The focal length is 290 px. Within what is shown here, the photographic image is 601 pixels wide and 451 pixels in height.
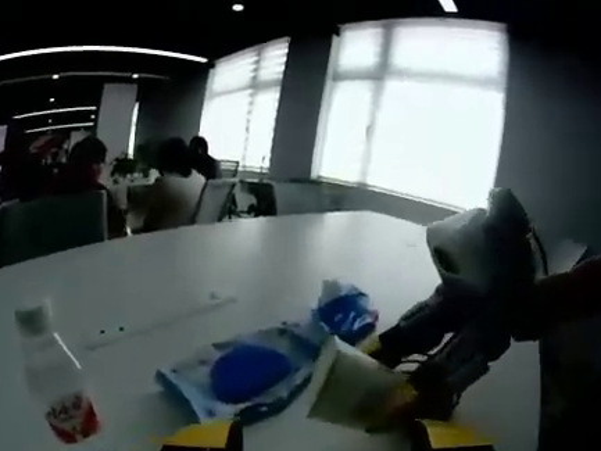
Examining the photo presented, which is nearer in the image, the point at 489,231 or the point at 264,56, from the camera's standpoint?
the point at 489,231

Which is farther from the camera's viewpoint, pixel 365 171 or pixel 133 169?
pixel 133 169

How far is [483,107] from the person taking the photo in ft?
6.298

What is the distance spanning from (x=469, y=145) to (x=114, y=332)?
97.64 inches

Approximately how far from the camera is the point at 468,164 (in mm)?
2073

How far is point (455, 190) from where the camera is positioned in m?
2.170

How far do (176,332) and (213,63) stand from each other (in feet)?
16.941

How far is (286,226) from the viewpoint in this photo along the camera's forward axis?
118.0 centimetres

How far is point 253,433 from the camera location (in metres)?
0.253

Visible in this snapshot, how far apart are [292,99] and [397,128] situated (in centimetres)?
140.2

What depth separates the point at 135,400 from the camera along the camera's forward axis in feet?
0.891

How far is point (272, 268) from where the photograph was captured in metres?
0.730

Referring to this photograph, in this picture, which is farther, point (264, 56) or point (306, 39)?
point (264, 56)

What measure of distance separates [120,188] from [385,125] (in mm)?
2723

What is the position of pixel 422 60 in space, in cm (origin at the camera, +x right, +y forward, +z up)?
(102.3, 223.5, 157.9)

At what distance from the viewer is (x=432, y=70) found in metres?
2.192

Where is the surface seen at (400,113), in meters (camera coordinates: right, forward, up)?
(0.862, 2.455, 1.063)

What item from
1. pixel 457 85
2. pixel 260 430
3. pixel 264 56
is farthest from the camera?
pixel 264 56

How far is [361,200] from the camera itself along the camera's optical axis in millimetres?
2768

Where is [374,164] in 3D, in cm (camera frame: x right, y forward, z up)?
(67.7, 270.6, 59.6)

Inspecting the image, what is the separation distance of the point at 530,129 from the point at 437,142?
0.813 m

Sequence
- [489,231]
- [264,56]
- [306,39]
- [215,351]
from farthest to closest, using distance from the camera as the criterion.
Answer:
1. [264,56]
2. [306,39]
3. [215,351]
4. [489,231]

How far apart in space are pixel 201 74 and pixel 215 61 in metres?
0.321
